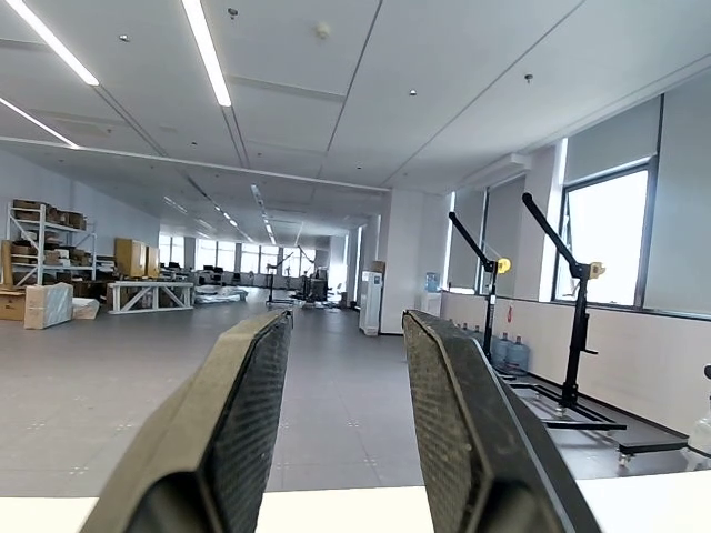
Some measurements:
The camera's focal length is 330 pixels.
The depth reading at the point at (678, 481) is 0.565 meters.
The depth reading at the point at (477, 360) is 0.068 meters.
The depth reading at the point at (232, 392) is 0.062 meters.
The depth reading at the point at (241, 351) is 0.070 meters.
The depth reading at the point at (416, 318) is 0.086 meters.
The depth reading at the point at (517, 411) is 0.062 meters.
